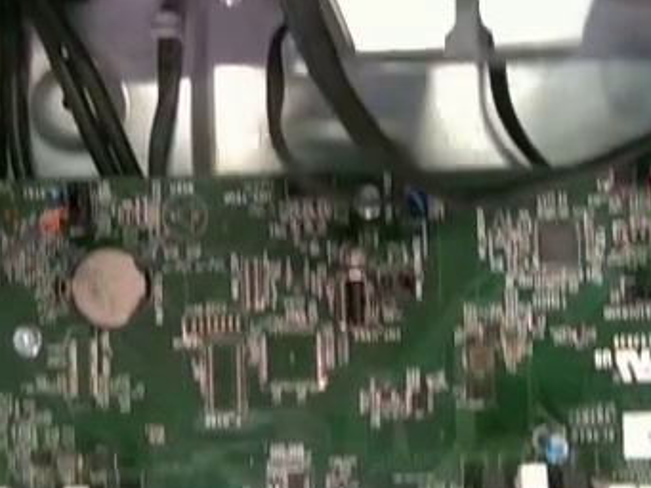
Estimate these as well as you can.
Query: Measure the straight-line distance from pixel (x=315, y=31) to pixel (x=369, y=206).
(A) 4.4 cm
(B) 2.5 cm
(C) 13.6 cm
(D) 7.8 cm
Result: (D) 7.8 cm
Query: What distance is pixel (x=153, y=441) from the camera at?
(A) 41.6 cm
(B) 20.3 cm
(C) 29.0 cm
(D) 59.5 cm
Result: (B) 20.3 cm
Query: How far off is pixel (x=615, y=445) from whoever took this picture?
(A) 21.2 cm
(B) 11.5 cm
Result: (A) 21.2 cm
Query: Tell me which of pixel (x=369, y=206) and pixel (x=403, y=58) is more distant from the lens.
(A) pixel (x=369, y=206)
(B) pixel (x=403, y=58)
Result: (A) pixel (x=369, y=206)
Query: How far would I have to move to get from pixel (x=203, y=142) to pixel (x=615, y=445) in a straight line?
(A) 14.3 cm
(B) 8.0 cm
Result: (A) 14.3 cm
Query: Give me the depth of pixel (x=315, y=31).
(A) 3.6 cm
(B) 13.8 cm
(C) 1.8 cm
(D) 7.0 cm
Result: (B) 13.8 cm
